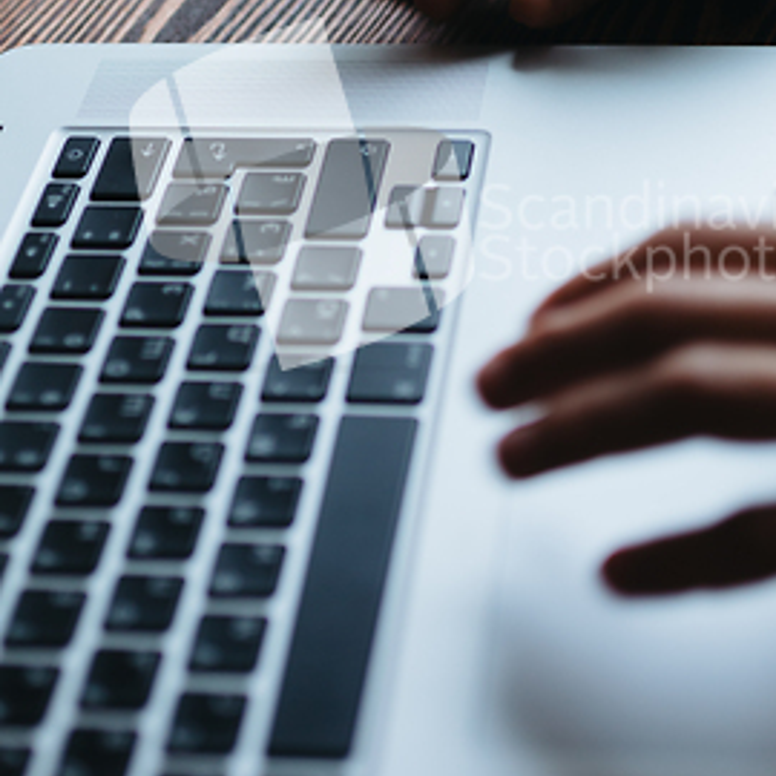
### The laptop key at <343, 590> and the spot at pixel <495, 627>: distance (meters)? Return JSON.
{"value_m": 0.033}

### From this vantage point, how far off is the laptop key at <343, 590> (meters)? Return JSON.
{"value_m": 0.364}

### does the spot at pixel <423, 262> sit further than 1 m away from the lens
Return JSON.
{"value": false}

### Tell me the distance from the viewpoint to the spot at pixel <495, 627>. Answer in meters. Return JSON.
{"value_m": 0.361}

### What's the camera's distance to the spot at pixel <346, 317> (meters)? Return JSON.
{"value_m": 0.409}

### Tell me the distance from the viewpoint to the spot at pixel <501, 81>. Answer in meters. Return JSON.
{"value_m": 0.477}

